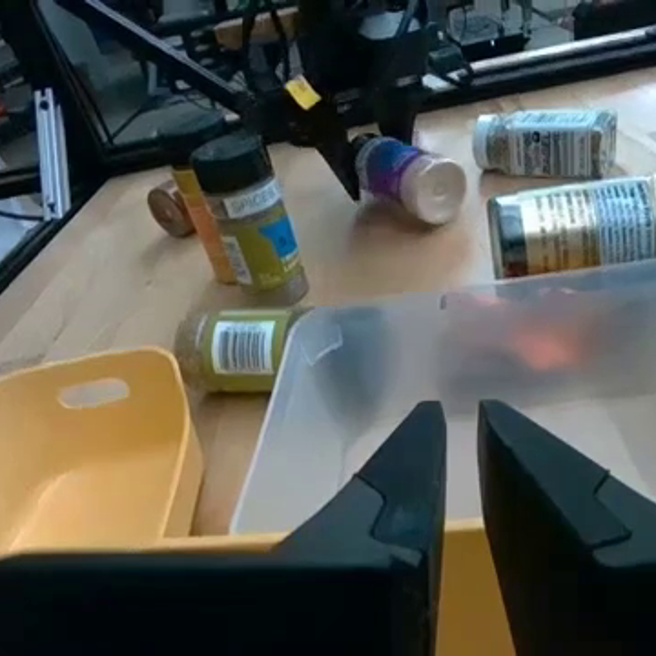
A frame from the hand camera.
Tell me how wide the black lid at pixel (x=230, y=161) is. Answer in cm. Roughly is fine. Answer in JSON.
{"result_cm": 4}
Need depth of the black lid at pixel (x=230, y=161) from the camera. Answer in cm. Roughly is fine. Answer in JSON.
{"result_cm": 36}
